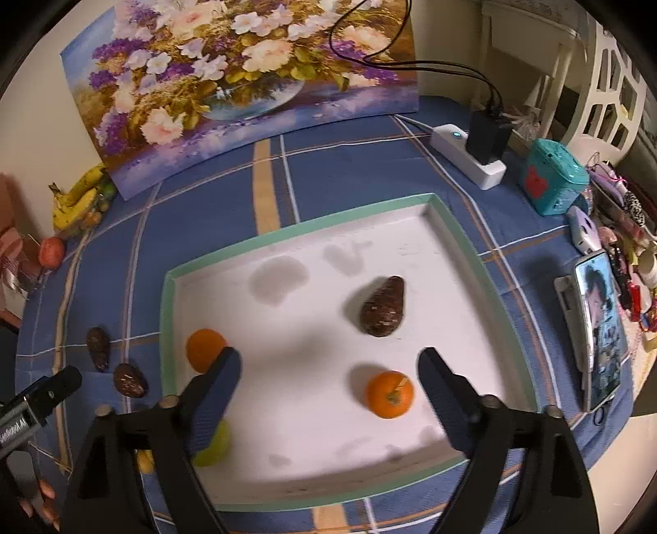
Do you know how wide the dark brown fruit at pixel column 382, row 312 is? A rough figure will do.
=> 0.03 m.
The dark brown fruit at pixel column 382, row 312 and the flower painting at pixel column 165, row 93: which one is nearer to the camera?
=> The dark brown fruit.
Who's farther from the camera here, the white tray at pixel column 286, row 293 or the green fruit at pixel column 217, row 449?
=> The white tray.
